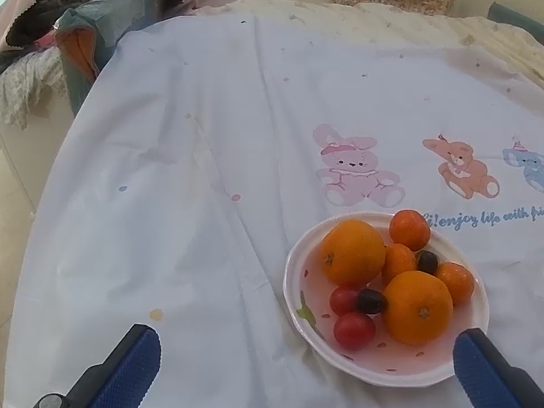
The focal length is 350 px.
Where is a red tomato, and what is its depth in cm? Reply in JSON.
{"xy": [355, 330], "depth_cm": 26.8}
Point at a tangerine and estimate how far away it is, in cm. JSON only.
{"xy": [417, 315], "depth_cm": 26.0}
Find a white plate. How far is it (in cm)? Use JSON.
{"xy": [386, 363], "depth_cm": 27.1}
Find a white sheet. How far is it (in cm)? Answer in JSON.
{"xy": [183, 187], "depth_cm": 36.9}
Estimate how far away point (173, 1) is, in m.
0.738
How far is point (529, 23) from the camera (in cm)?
103.8
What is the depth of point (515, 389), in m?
0.067
